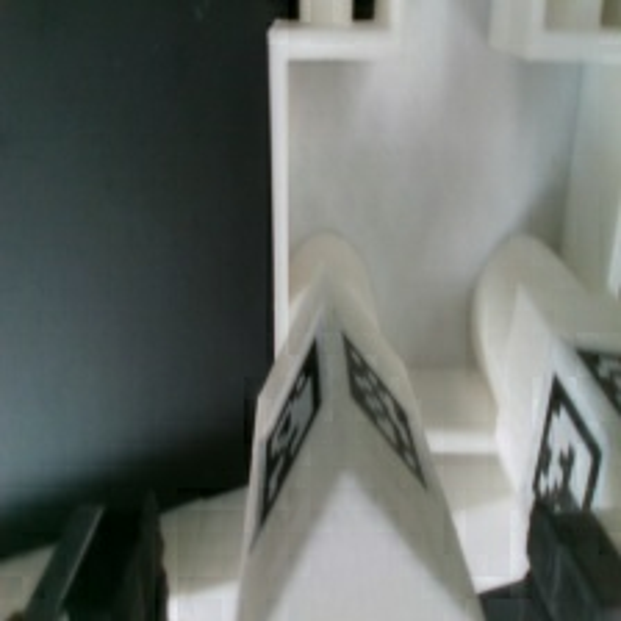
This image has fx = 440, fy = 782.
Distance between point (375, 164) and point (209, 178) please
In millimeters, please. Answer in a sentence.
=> Measured in 3D, the distance from point (375, 164) to point (209, 178) is 55 mm.
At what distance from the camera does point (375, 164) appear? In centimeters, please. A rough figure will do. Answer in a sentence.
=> Measured from the camera, point (375, 164) is 15 cm away.
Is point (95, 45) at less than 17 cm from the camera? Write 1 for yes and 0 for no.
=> 1
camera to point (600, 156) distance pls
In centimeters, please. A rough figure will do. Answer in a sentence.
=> Seen from the camera, point (600, 156) lies at a depth of 14 cm.
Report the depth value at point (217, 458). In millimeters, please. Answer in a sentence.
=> The range from the camera to point (217, 458) is 169 mm.
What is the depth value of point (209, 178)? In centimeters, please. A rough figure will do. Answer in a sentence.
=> From where the picture was taken, point (209, 178) is about 15 cm away.
